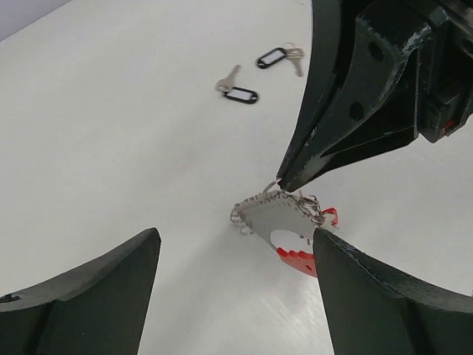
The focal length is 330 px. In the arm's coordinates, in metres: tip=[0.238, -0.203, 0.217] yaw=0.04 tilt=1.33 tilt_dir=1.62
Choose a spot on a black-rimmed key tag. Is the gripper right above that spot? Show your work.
Black-rimmed key tag: at (276, 55)
Spot straight below the gripper: (249, 300)
Offset right in the picture ≈ 0.043 m
Offset up in the picture ≈ 0.330 m
Picture right, in the arm's axes = (cos(yaw), sin(yaw)) = (cos(0.04), sin(0.04)) = (0.999, 0.040)
Picture up, in the arm's axes = (-sin(yaw), cos(yaw)) = (-0.040, 0.999)
Move = offset right × picture right + offset up × picture up = 0.043 × (0.999, 0.040) + 0.330 × (-0.040, 0.999) = (0.030, 0.331) m
Goal = tip + move = (0.238, -0.203) + (0.030, 0.331) = (0.268, 0.128) m
Length of the move = √(0.030² + 0.331²) = 0.332 m
Lined up (within 0.02 m)? 0.332 ≥ 0.02, so no
